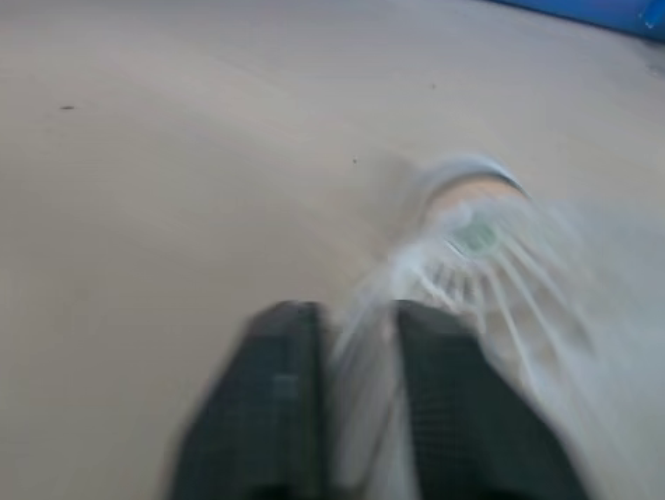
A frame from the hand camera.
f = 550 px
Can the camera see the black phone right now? nope
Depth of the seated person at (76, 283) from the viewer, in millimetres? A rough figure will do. No seated person in view, so I can't say.
